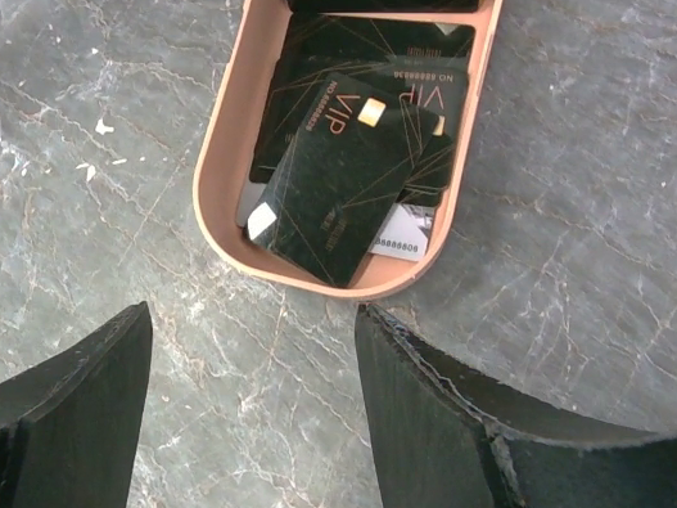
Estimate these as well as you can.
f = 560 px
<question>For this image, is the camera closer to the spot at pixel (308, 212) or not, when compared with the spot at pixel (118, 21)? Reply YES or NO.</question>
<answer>YES</answer>
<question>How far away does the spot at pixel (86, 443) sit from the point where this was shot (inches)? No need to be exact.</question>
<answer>3</answer>
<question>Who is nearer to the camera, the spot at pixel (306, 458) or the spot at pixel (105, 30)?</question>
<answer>spot at pixel (306, 458)</answer>
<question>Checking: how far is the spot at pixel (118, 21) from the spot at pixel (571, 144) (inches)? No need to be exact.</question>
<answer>9</answer>
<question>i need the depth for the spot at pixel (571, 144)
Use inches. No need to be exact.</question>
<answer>10</answer>
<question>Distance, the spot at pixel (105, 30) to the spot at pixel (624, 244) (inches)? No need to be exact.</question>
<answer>11</answer>
